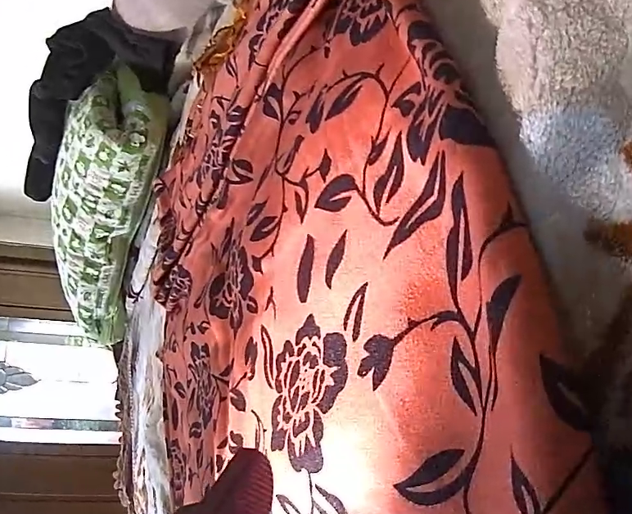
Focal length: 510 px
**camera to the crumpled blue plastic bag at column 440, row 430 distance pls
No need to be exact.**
I can't answer that: there isn't a crumpled blue plastic bag in the photo.

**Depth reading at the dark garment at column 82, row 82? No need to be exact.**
The dark garment at column 82, row 82 sits about 0.81 m away.

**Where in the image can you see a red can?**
I can't spot any red can.

